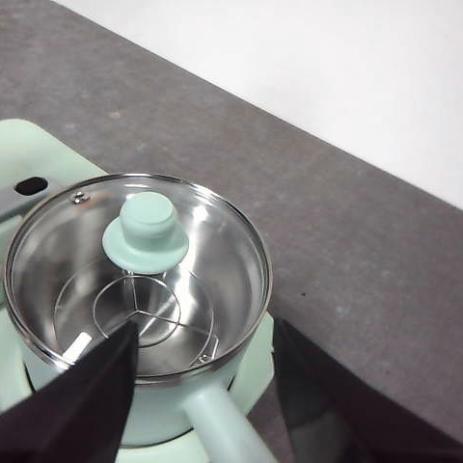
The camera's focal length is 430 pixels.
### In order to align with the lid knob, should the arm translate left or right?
Left.

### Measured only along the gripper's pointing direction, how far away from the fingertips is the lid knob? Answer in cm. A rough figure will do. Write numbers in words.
Eleven centimetres.

